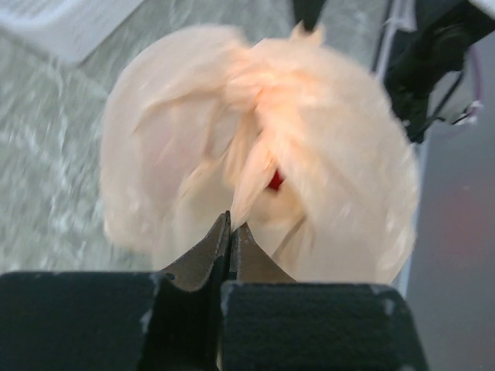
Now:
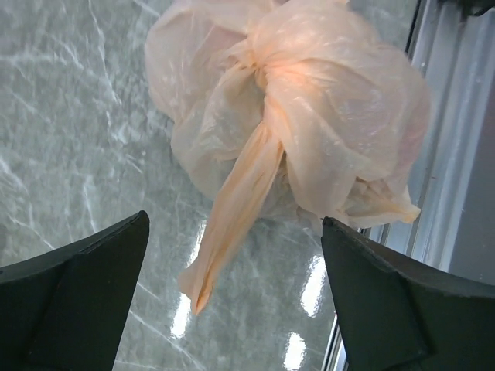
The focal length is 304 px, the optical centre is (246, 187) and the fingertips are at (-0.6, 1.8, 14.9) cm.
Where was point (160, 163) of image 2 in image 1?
[100, 255]
